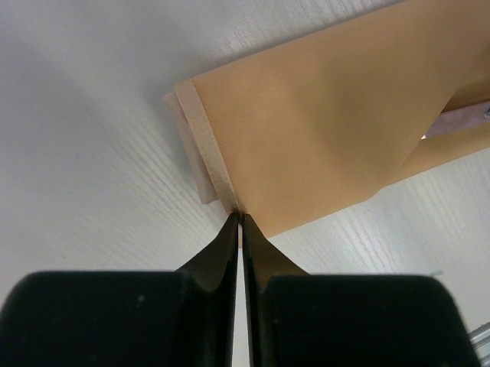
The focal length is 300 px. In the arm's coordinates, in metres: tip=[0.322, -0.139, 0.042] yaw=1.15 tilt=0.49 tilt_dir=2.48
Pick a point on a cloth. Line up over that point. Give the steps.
Cloth: at (303, 126)
Spot straight below the gripper: (236, 211)
Error right in the image ≈ 0.034 m
Error up in the image ≈ 0.044 m
Image right, in the arm's axes = (cos(yaw), sin(yaw)) = (cos(1.15), sin(1.15)) = (0.408, 0.913)
Image up, in the arm's axes = (-sin(yaw), cos(yaw)) = (-0.913, 0.408)
Move = error right × image right + error up × image up = 0.034 × (0.408, 0.913) + 0.044 × (-0.913, 0.408) = (-0.026, 0.049) m
Goal = tip + move = (0.322, -0.139) + (-0.026, 0.049) = (0.296, -0.090) m
Length of the move = √((-0.026)² + 0.049²) = 0.055 m
Lined up before moving (within 0.02 m)? 0.055 ≥ 0.02, so no
